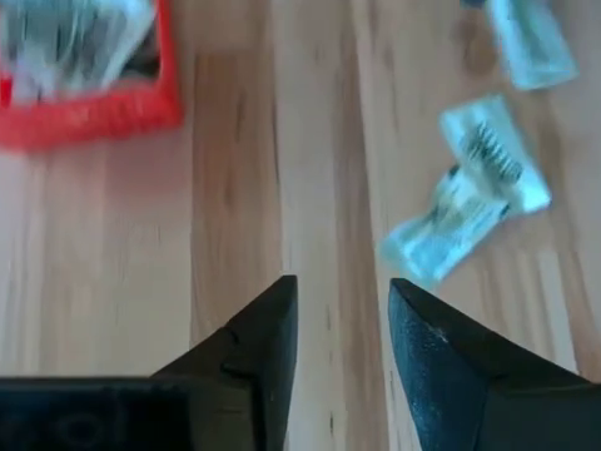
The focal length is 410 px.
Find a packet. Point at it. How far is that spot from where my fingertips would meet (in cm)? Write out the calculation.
Where the fingertips would meet: pixel (350, 300), depth ≈ 11.0 cm
Packet: pixel (539, 60), depth ≈ 21.2 cm
Ahead = object depth − fingertip depth = 21.2 − 11.0 = 10.2 cm
Right of the fingertips ≈ 10.9 cm
Down from the fingertips ≈ -10.8 cm
Total distance = √(ahead² + right² + down²) = √(10.2² + 10.9² + (-10.8)²) = 18.4 cm
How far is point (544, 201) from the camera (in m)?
0.194
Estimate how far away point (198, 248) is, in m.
0.193
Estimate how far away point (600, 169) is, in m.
0.200
